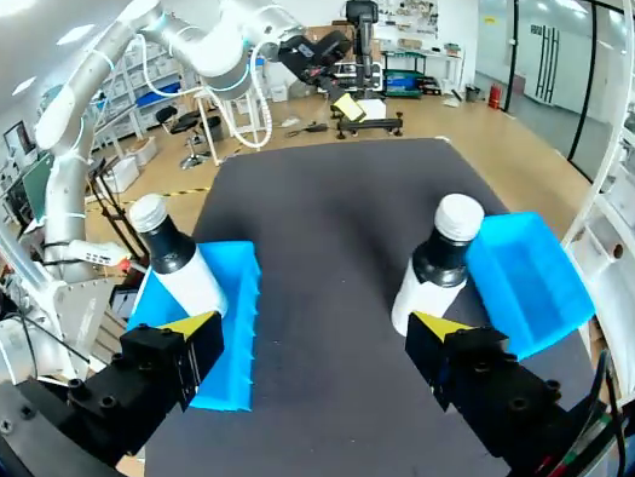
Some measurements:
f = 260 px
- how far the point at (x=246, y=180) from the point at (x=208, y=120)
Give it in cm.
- About 246.9 cm.
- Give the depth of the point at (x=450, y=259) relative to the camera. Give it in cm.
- About 20.4 cm.
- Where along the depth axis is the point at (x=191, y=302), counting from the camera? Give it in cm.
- About 29.0 cm.
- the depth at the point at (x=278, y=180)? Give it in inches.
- About 23.0 in.
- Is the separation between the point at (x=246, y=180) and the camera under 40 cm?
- No.
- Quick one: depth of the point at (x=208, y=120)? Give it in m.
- About 2.488 m.
